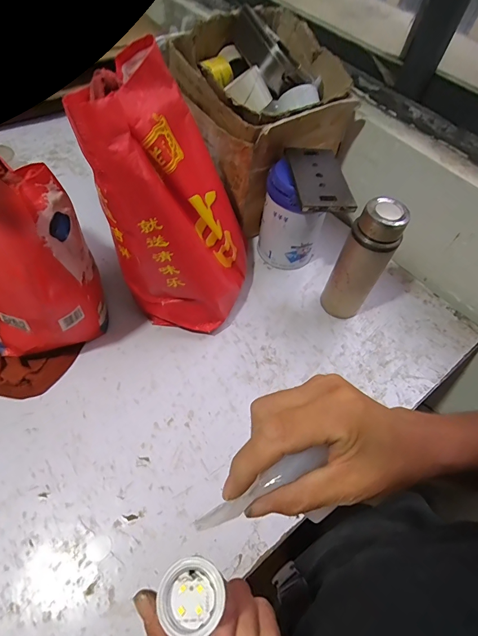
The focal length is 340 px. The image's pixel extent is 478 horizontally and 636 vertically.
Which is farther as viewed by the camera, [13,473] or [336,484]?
[13,473]

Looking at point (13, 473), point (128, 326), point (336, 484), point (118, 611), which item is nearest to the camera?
point (336, 484)

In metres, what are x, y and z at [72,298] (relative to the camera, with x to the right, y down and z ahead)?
(-0.249, -0.030, 0.514)

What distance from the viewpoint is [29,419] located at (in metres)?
0.540

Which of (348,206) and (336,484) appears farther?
(348,206)

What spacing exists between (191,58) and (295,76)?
212mm

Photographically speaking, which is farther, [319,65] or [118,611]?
[319,65]

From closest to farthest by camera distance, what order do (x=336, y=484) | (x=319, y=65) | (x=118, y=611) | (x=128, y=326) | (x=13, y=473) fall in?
1. (x=336, y=484)
2. (x=118, y=611)
3. (x=13, y=473)
4. (x=128, y=326)
5. (x=319, y=65)

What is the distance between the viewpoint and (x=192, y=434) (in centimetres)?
54.8

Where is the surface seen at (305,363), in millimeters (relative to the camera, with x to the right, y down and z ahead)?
(123, 85, 635)

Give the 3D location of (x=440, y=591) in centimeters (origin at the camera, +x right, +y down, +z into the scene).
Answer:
(12.7, 17.3, 21.6)

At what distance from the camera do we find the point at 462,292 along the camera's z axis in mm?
725

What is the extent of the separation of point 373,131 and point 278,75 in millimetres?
226

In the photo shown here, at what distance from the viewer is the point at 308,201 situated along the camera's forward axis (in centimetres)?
56.9

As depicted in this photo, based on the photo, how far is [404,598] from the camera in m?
0.233

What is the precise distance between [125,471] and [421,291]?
0.681 m

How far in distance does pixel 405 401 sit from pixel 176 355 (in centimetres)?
41.6

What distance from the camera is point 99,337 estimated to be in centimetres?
63.2

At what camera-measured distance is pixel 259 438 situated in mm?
180

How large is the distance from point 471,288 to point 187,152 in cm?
61.7

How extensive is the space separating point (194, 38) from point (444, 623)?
2.973 feet

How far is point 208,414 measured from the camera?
56.7 cm

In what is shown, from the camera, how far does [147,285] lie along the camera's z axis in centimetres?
57.7
